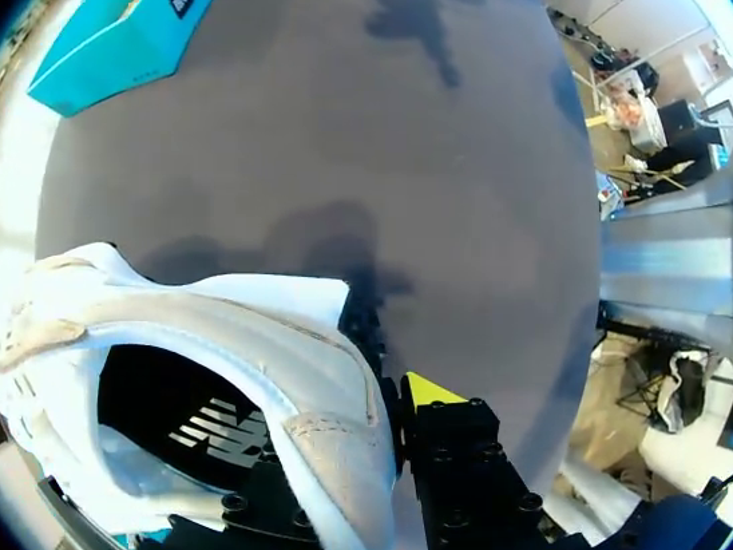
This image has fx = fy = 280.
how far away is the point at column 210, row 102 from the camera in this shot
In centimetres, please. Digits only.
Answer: 26.2
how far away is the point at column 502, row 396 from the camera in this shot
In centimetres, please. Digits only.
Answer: 31.2
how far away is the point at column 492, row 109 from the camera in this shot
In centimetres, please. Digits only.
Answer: 29.5
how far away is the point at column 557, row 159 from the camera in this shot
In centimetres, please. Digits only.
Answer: 30.7
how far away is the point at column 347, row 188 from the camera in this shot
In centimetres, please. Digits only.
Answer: 28.4
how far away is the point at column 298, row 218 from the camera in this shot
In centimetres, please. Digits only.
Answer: 28.1
